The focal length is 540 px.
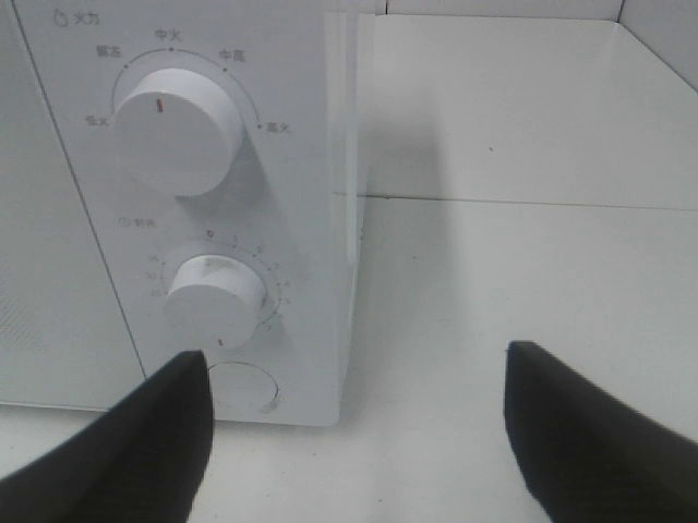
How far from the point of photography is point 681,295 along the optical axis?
406 mm

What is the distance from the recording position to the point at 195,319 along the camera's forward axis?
214 mm

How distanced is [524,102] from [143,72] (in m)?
0.585

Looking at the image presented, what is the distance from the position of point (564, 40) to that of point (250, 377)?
0.863 meters

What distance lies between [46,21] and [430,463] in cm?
25.1

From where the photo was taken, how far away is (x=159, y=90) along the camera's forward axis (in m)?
0.161

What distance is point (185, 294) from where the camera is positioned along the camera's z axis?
20.7 centimetres

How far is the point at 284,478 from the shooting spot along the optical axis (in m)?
0.268

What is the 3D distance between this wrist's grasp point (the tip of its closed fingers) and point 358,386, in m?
0.202

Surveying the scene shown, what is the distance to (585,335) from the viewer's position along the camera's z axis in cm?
36.4

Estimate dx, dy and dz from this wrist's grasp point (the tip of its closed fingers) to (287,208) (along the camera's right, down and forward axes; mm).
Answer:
(-23, -43, 80)

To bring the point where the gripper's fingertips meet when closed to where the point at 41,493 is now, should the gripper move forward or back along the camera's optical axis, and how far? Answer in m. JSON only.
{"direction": "back", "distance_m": 0.061}

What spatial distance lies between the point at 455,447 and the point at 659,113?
57.5 cm

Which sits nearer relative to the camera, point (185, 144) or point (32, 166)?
point (185, 144)

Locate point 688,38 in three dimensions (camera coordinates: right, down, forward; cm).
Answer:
(44.7, -26.7, 72.4)

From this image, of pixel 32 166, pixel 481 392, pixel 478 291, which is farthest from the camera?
pixel 478 291

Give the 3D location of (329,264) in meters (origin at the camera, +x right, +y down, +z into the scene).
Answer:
(-0.008, 0.009, 0.216)

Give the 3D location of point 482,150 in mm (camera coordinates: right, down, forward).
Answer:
(138, -94, 565)

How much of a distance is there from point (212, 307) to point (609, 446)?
15.5 centimetres

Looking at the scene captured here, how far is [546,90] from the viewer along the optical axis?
715 millimetres

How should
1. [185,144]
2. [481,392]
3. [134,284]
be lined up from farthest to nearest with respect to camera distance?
[481,392]
[134,284]
[185,144]

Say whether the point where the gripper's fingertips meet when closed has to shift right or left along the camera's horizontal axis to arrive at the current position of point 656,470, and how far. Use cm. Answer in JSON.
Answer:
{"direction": "right", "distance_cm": 4.2}

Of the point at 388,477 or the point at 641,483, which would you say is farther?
the point at 388,477

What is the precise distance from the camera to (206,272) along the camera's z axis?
204 mm

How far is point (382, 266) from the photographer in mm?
404

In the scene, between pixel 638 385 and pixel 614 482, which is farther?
pixel 638 385

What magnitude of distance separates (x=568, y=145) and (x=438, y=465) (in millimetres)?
423
